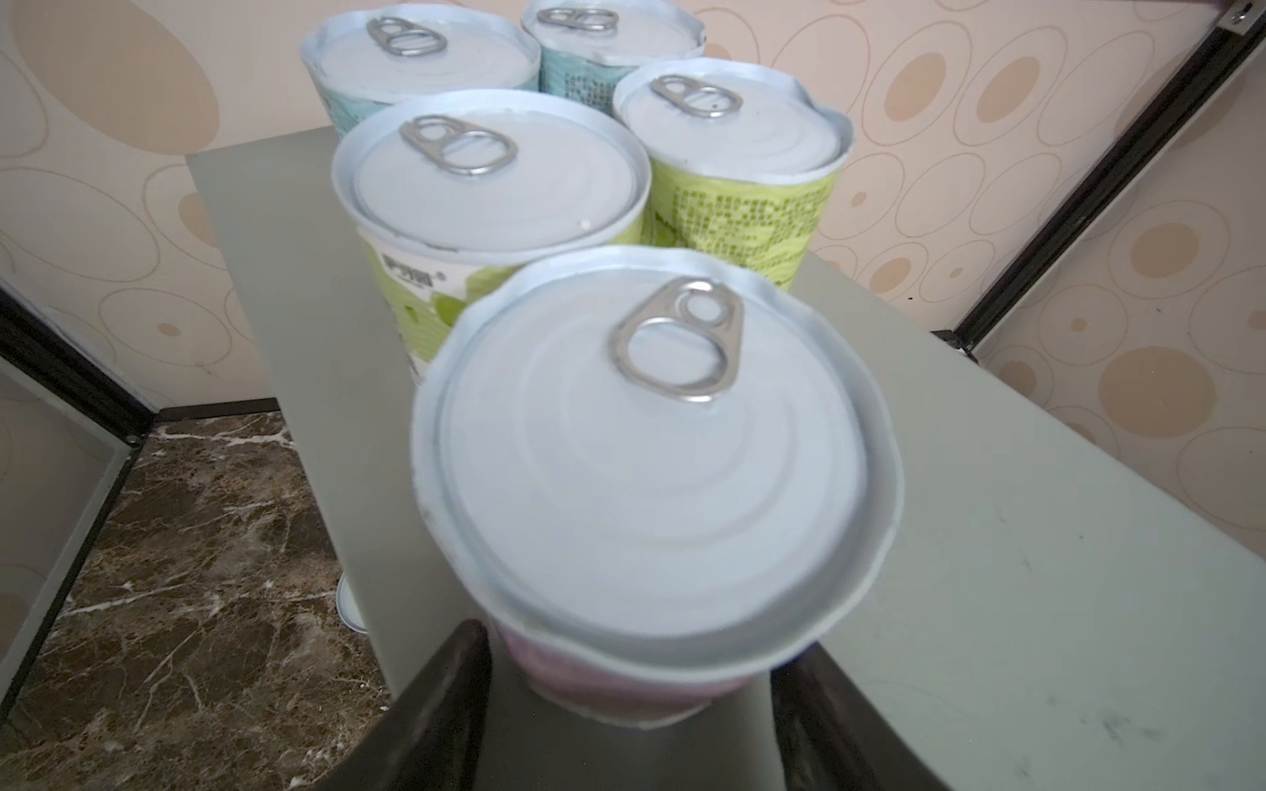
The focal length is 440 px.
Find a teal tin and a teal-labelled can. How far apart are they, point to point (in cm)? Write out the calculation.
Teal tin: pixel (384, 56), depth ~ 14.6 cm
Teal-labelled can: pixel (604, 37), depth ~ 17.1 cm
Offset across the image ~ 7.5 cm
Depth offset = 17.1 - 14.6 = 2.5 cm
Total distance = sqrt(offset across the image**2 + depth offset**2) = sqrt(7.5**2 + 2.5**2) = 7.9 cm
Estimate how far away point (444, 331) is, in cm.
10.5
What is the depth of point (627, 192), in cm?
11.0
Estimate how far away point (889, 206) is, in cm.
55.1
